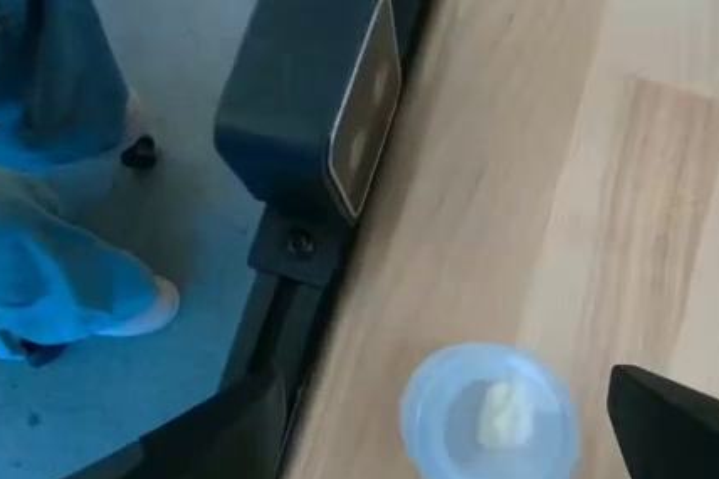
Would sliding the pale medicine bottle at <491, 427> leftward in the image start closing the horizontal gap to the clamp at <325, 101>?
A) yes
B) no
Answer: A)
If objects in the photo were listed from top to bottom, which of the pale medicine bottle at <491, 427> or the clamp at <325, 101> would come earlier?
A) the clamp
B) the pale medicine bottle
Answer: A)
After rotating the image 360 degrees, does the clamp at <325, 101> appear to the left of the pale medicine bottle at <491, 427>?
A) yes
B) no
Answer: A)
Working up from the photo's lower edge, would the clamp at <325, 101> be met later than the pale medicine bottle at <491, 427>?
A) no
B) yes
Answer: B)
